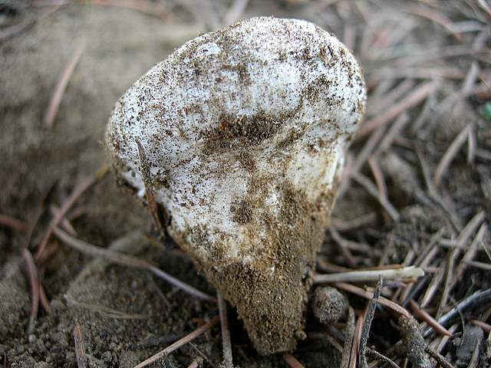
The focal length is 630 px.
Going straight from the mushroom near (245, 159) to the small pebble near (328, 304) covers 3.1 centimeters.
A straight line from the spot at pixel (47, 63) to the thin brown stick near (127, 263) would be 6.0 centimeters long.
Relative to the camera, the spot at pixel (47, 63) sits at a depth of 15.7 centimeters.
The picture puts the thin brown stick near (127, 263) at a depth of 13.0 centimeters.
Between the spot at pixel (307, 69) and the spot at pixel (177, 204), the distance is 3.4 centimeters.
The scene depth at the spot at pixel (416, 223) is 13.1 centimeters.
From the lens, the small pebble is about 11.6 centimeters away.
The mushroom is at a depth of 10.9 centimeters.
